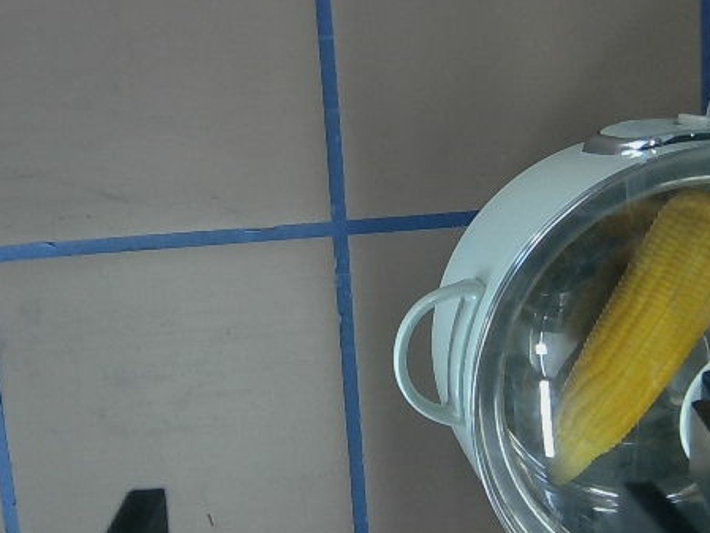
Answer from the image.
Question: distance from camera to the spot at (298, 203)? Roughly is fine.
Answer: 472 mm

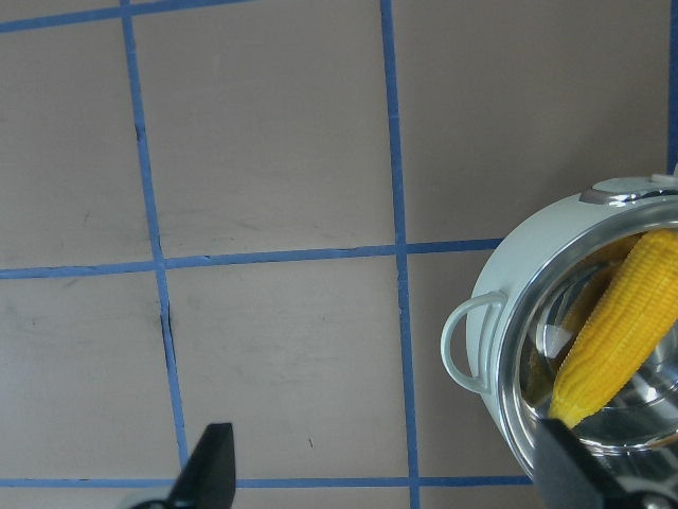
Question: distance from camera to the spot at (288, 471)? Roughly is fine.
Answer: 507 mm

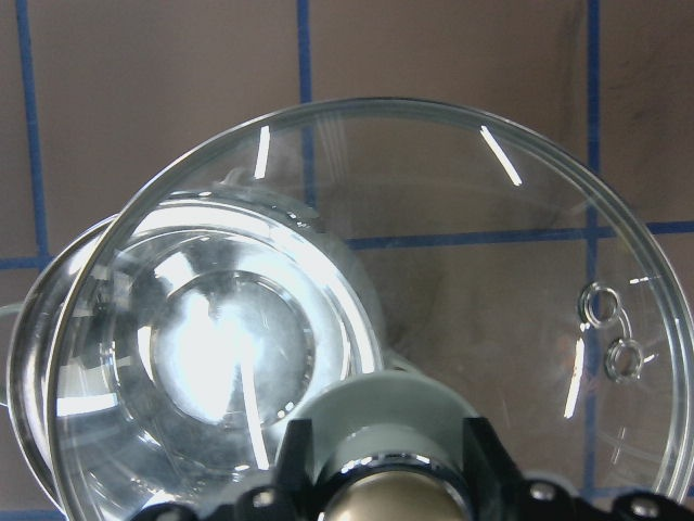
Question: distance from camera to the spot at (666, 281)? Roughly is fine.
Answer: 179 mm

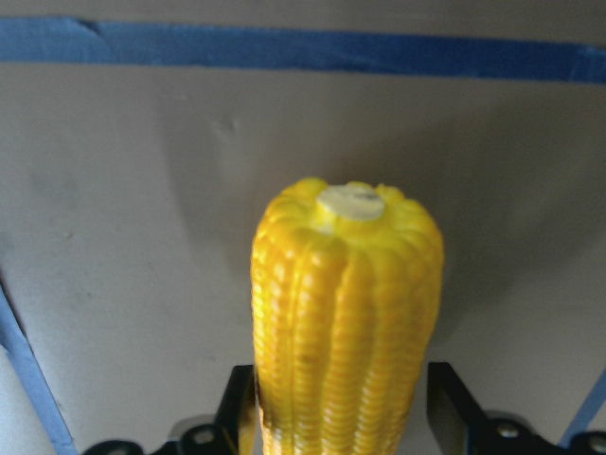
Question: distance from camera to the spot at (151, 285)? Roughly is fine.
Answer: 150 mm

